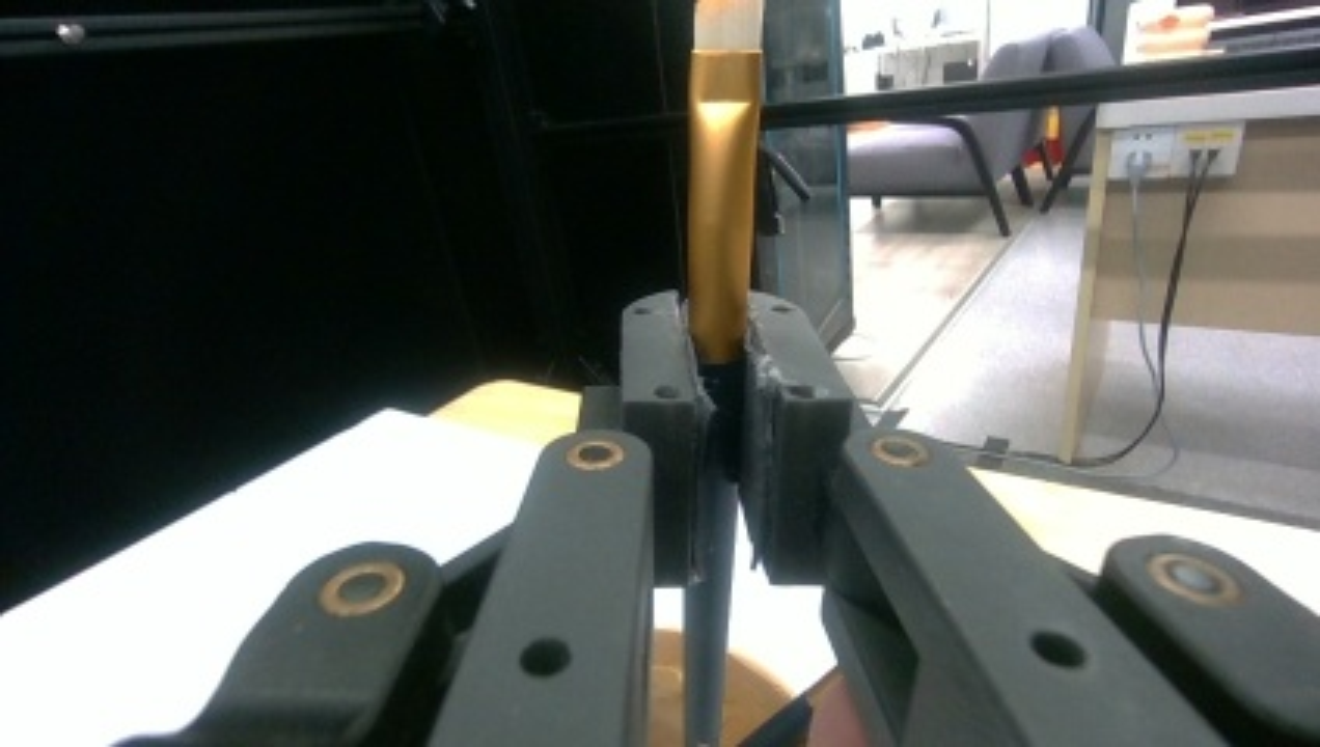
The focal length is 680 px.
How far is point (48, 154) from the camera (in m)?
0.865
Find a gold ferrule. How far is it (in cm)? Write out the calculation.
Pixel: (720, 85)
Endpoints: (725, 51), (725, 362)
Size in pixels = 362 − 51 = 311 px
Real size ≈ 4.7 cm
Depth = focal length × real size / size in pixels = 680 × 4.7 / 311 = 10.3 cm
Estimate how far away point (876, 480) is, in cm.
7.2
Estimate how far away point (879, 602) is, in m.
0.078
